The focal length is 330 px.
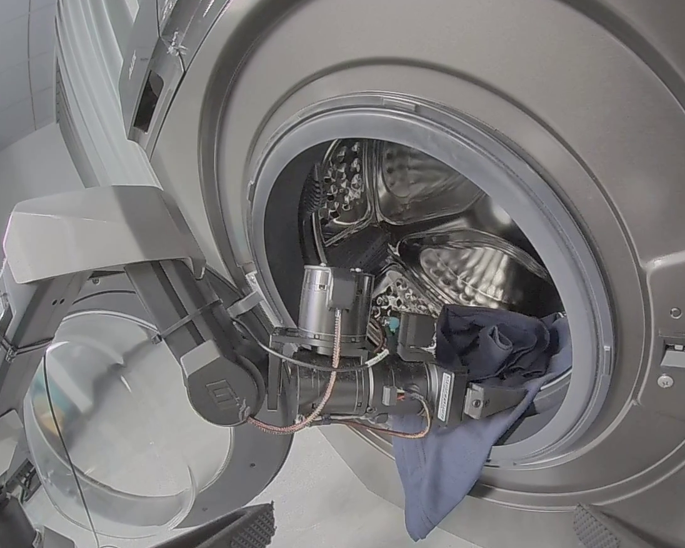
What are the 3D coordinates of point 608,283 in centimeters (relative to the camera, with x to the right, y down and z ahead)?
(11.8, -0.1, 11.6)

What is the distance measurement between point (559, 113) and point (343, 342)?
18.6cm

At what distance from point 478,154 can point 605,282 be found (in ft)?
0.267

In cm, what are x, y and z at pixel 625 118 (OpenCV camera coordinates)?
(9.5, -6.2, 8.5)

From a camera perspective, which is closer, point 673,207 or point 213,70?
point 673,207

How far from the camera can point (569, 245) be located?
0.120 metres

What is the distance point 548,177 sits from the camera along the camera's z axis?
11.9 centimetres

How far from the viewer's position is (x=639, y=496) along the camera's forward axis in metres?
0.131

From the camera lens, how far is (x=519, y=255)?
0.438m

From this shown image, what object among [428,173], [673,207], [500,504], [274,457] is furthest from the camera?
[428,173]

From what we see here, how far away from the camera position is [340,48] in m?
0.160

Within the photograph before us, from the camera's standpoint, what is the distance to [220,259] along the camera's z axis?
1.292 ft

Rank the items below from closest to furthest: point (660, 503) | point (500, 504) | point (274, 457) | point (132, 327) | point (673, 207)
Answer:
point (673, 207), point (660, 503), point (500, 504), point (132, 327), point (274, 457)

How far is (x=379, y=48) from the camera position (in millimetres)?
146

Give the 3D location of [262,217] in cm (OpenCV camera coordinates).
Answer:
(-6.9, -4.9, 28.7)

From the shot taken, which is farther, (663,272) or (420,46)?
(420,46)

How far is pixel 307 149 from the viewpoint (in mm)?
209

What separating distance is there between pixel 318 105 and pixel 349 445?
46.5cm

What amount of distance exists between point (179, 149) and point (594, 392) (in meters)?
0.405

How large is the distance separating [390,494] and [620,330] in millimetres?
544

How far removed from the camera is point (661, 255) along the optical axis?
0.093 m

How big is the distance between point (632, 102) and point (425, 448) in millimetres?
317

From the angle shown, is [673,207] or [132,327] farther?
[132,327]
